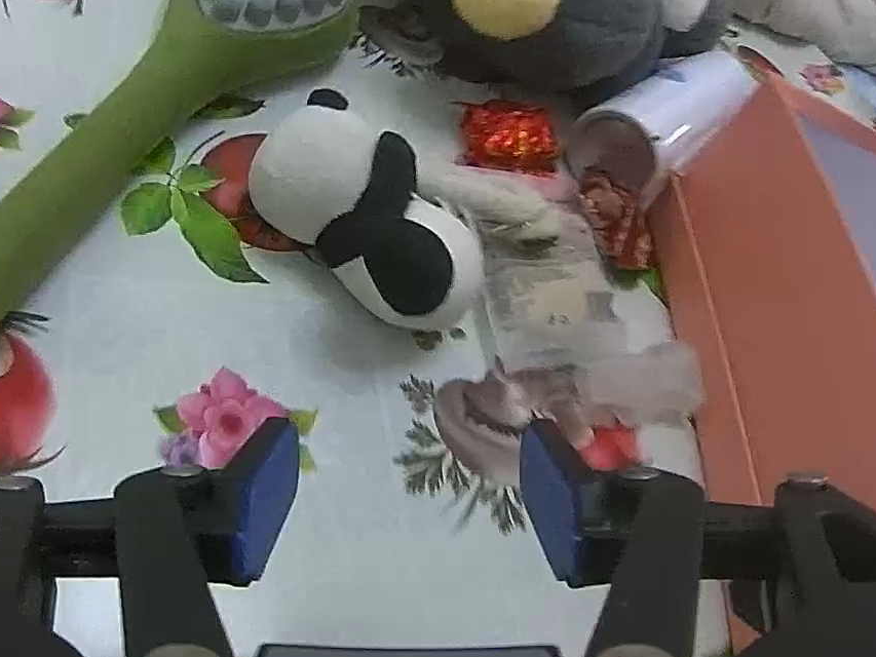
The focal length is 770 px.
From the image, the width of the black-and-white panda plush at column 336, row 180 is estimated at 0.05 m.
For the black-and-white panda plush at column 336, row 180 versus the green long-handled brush at column 256, row 8, the deeper object is the green long-handled brush.
In the real scene, the green long-handled brush at column 256, row 8 and the black-and-white panda plush at column 336, row 180 are separated by 0.11 m, point to point.
Judging from the image, the black-and-white panda plush at column 336, row 180 is about 0.11 m long.
